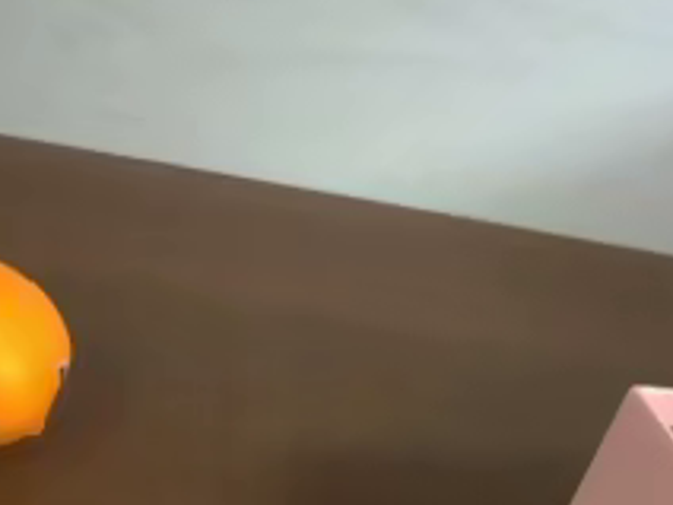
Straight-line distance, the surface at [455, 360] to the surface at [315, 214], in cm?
It comes to 15.0 centimetres.
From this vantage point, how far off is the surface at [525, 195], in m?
About 0.659 metres.
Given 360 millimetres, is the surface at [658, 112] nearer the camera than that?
No.
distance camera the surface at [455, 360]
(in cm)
Looks like 49.9 centimetres.
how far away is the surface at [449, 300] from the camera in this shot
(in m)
Approximately 0.555 metres.
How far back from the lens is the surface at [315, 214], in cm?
It's roughly 61.2 centimetres from the lens.
